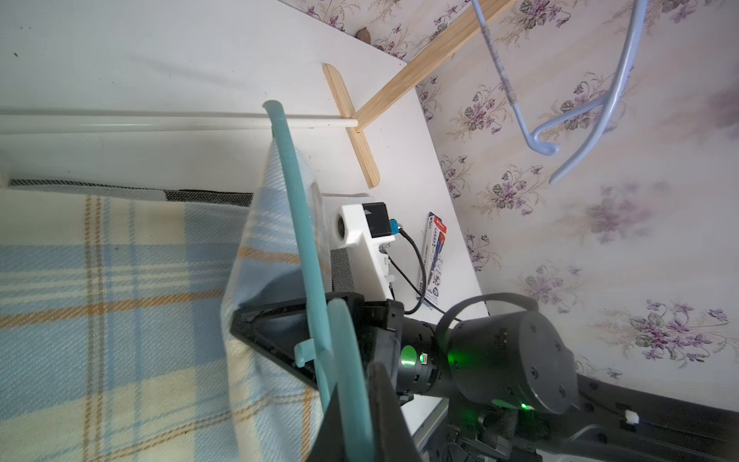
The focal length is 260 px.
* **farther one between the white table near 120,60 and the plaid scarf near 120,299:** The white table
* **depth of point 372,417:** 69 millimetres
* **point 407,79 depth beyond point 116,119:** 131 millimetres
